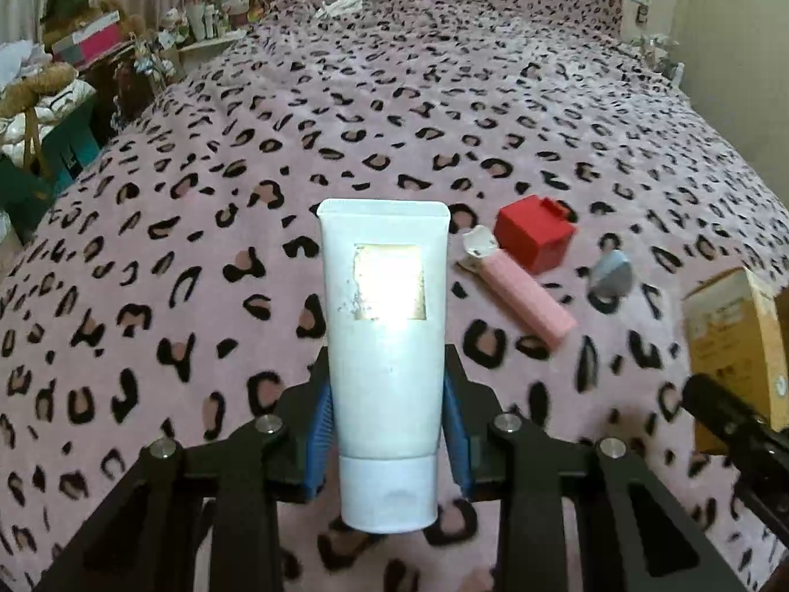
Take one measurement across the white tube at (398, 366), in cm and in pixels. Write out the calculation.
True size: about 3.1 cm
Opposite edges: (330, 365), (443, 368)
Apparent size = sqrt((443 - 330)^2 + (368 - 365)^2) = 113 px
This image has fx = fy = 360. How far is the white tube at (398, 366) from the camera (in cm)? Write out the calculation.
Depth = focal length * true size / apparent size = 360 * 3.1 / 113 = 9.9 cm
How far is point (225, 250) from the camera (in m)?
0.284
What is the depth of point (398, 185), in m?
0.339
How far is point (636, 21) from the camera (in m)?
1.188
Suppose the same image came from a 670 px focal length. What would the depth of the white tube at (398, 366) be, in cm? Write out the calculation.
Depth = focal length * true size / apparent size = 670 * 3.1 / 113 = 18.4 cm
